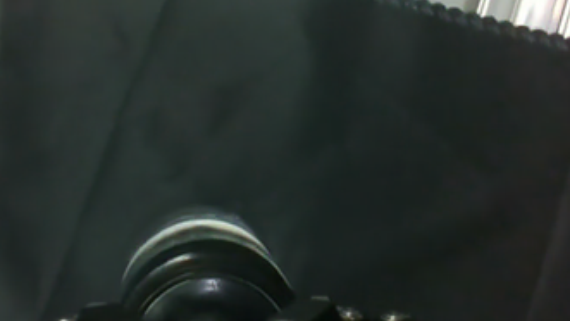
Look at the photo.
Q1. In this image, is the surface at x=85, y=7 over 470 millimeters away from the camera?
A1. No.

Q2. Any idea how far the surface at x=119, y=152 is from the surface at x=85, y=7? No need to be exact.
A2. Looks like 67 millimeters.

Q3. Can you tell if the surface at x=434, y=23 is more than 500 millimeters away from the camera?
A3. No.

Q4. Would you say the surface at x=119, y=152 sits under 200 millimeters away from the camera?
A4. No.

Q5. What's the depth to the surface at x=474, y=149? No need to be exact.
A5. Close to 367 millimeters.

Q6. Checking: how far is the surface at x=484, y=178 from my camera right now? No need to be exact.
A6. I'd estimate 369 millimeters.

